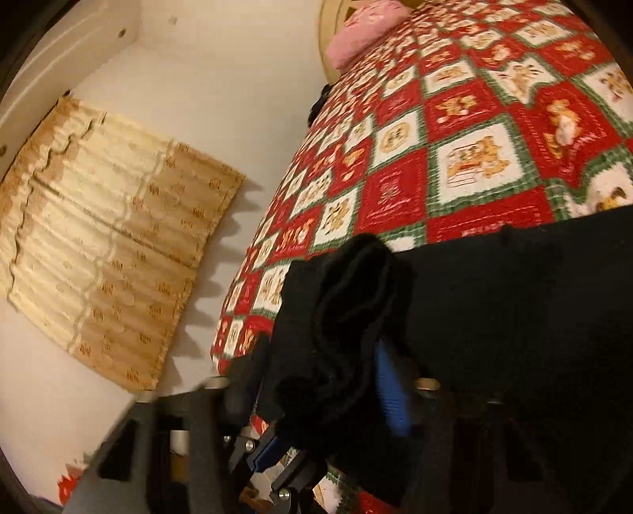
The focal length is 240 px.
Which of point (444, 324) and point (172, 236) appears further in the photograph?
point (172, 236)

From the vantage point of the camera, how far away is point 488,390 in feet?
0.27

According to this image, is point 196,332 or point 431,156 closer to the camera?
point 431,156

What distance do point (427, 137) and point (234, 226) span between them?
4.754ft

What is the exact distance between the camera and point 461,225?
0.459 ft

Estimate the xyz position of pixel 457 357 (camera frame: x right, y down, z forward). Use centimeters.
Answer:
(6.9, 4.3, 10.2)

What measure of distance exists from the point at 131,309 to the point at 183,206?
67.5 cm

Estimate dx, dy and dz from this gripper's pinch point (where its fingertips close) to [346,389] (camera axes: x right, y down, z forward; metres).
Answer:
(0.012, 0.018, -0.026)

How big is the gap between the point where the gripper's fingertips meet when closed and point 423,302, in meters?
0.06

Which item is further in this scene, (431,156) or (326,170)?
(326,170)

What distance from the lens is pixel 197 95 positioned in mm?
1361

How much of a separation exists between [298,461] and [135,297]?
1.41 metres

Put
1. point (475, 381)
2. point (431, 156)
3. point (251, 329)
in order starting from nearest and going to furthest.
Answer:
point (475, 381) → point (431, 156) → point (251, 329)

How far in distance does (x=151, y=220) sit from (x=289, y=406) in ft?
4.77

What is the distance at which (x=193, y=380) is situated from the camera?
4.023 feet

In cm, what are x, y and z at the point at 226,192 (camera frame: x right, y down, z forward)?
(-58.6, -50.4, 140.3)

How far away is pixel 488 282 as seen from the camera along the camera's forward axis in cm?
10.5

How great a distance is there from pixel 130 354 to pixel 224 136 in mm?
1565

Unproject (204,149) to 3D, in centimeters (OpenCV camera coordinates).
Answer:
(-78.8, -84.6, 139.5)

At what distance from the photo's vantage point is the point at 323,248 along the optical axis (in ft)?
0.97

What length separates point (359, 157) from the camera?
32.4 centimetres

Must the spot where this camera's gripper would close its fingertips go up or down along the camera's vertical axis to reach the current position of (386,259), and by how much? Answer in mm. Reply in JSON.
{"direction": "up", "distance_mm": 45}

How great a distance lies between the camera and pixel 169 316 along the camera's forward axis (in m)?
1.17

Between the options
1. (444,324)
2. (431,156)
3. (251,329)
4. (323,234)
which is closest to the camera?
(444,324)

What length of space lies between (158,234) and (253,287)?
107.7 centimetres

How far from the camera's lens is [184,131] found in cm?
131.4

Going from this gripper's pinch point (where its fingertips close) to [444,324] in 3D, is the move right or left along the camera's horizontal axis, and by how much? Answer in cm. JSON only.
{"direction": "right", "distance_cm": 6.6}
